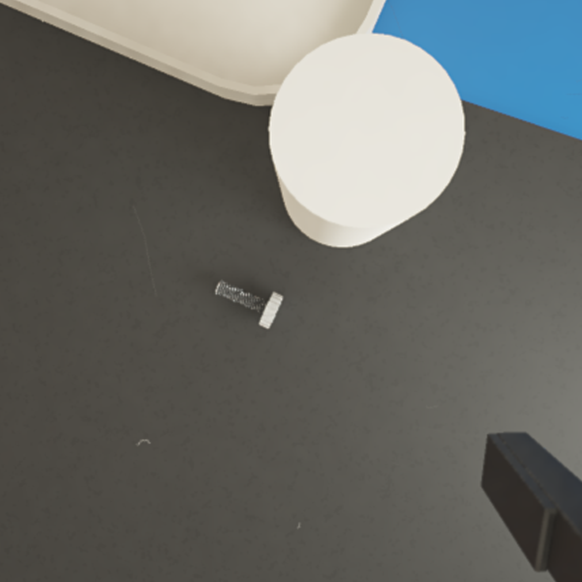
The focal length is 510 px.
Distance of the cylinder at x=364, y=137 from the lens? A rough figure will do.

13 cm

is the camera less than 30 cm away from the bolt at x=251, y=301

yes

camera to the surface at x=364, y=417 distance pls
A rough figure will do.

22 cm

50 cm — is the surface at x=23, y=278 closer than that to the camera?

yes

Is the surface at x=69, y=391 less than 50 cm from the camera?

yes

